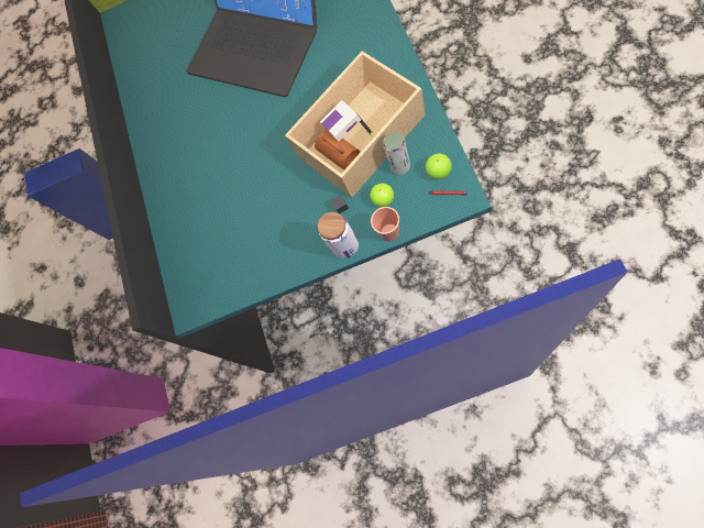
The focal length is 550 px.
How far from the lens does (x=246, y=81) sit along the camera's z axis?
1.62 metres

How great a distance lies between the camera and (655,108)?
2.15 meters

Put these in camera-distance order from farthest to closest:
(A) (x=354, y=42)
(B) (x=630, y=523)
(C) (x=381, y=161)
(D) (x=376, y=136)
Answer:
1. (B) (x=630, y=523)
2. (A) (x=354, y=42)
3. (C) (x=381, y=161)
4. (D) (x=376, y=136)

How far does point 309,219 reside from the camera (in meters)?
1.46

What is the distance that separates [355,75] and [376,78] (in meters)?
0.06

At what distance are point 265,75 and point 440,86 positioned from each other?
101.1cm

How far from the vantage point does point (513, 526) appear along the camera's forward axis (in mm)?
1835

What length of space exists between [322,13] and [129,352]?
1.54m

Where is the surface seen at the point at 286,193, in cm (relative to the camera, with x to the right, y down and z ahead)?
(-17.7, -19.2, 149.8)

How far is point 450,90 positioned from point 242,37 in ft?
3.34

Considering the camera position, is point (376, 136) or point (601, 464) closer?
point (376, 136)

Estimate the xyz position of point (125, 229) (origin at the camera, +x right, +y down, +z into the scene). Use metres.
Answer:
(-0.573, -0.088, 1.407)

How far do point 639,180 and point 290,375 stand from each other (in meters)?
1.51

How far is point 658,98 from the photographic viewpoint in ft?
7.09

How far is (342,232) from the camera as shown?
1.27 m

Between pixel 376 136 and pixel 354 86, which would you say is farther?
pixel 354 86

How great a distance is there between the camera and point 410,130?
1.47 m

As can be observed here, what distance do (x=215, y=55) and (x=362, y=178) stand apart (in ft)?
2.12

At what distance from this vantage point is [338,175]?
1347 mm

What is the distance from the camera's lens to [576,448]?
186.4 cm

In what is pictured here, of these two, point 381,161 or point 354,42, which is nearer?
point 381,161

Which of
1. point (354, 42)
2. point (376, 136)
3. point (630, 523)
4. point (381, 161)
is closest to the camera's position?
point (376, 136)

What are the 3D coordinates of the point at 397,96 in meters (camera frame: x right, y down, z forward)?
(0.123, -0.451, 1.491)
